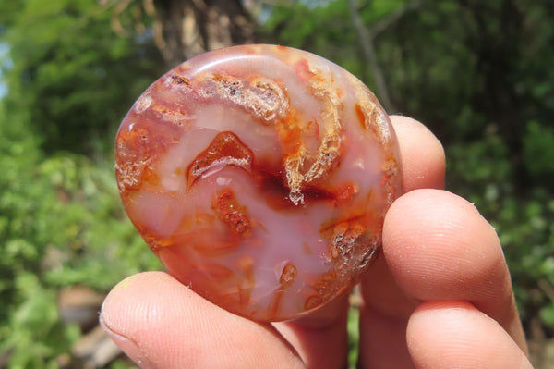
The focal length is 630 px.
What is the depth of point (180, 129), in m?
0.12
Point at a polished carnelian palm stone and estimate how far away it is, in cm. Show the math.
Pixel: (259, 178)
Opposite edges: (135, 106), (379, 245)
Span in the image = sqrt((379 - 135)^2 + (245 - 106)^2) = 281 px
True span ≈ 5.3 cm
Depth = focal length * true span / span in the image = 630 * 5.3 / 281 = 11.9 cm
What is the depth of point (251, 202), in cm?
12.0
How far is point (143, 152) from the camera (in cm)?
11.9
